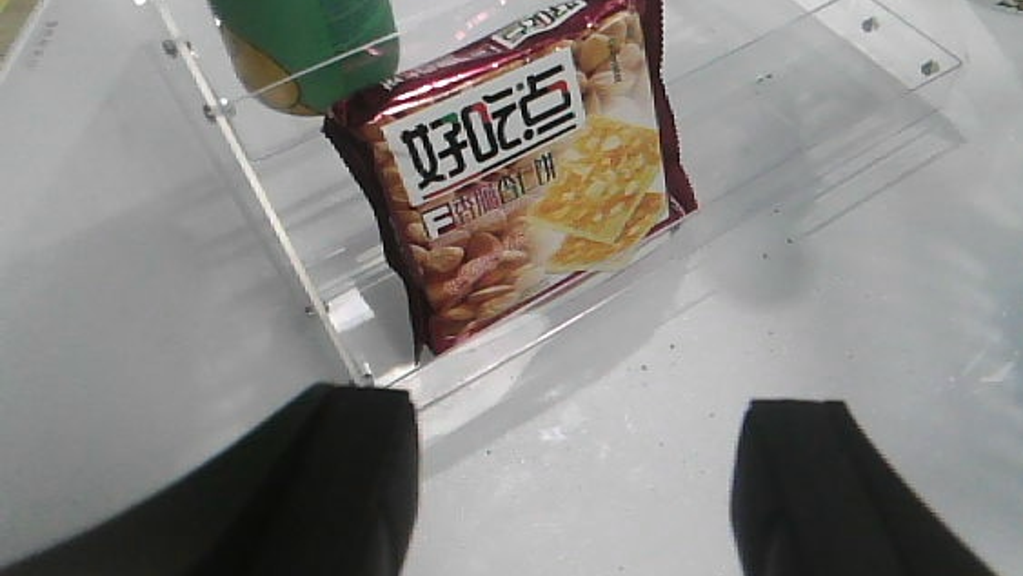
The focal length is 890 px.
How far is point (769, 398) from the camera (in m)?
0.354
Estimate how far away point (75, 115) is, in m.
0.497
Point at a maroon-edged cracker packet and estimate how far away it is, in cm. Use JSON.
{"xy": [515, 166], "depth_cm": 35.0}
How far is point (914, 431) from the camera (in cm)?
37.9
